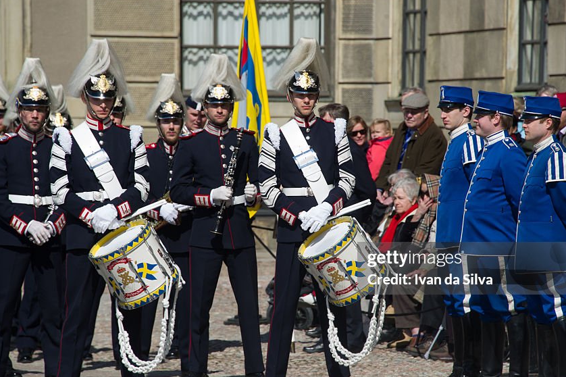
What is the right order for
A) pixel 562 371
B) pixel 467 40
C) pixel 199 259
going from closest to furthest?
pixel 562 371 < pixel 199 259 < pixel 467 40

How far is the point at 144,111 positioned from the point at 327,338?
1730 cm

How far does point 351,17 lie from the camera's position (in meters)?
32.8

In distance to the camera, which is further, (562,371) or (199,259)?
(199,259)

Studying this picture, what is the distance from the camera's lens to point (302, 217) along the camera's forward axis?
14.7 meters

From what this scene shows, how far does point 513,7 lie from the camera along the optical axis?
2795 centimetres

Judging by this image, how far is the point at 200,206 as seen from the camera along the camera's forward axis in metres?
16.7

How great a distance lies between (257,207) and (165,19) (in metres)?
11.5

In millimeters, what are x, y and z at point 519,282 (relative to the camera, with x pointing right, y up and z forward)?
(1568, -619, 14784)

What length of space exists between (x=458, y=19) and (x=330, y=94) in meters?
3.81

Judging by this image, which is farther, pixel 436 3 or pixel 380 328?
pixel 436 3

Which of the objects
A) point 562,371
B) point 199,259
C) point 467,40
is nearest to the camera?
point 562,371

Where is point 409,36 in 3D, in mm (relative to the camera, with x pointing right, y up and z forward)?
(1809, 2166, 31904)

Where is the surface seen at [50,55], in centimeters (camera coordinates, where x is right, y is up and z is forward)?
(-330, 189, 3181)

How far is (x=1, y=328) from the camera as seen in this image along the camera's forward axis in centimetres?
1644

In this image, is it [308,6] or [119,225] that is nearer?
[119,225]

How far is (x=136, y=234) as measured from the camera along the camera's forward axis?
14.0 metres

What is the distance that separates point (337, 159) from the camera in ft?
50.2

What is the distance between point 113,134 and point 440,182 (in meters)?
2.84

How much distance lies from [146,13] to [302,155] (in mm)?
17196

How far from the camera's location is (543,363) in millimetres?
14681

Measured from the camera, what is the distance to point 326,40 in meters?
33.3

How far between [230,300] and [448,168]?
871cm
